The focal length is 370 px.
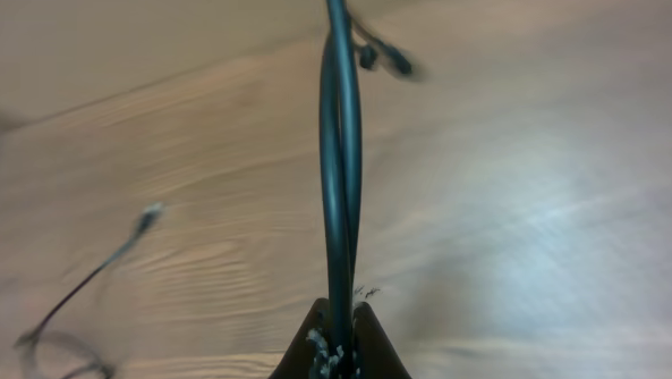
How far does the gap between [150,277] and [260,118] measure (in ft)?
0.780

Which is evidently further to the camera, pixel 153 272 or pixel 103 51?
pixel 103 51

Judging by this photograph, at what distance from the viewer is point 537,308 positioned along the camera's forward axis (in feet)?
1.020

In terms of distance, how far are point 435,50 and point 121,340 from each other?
1.647 ft

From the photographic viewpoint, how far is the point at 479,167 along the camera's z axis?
359 millimetres

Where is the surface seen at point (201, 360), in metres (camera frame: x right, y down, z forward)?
(-0.147, 0.186, 0.405)

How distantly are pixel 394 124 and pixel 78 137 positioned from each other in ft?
1.621

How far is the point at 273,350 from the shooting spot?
38.0 centimetres

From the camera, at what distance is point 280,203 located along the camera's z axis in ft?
1.393

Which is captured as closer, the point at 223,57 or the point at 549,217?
the point at 549,217

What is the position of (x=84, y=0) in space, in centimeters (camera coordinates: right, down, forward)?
(-28.1, -21.1, 41.5)

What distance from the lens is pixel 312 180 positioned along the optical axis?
1.375 feet

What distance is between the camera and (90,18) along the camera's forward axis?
440 millimetres

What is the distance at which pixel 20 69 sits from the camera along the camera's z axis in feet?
1.714

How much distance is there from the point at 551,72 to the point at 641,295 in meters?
0.219

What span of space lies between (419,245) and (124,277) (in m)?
0.372

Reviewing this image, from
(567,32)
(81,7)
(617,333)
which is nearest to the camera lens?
(617,333)

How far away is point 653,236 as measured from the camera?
296mm

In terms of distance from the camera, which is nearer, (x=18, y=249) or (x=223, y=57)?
(x=223, y=57)

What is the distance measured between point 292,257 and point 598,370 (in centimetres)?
29.1

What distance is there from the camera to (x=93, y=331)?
1.523 ft

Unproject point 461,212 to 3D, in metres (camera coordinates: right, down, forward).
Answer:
(0.122, 0.022, 0.354)

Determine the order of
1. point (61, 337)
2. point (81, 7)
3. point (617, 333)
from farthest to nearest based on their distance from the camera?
point (61, 337) → point (81, 7) → point (617, 333)
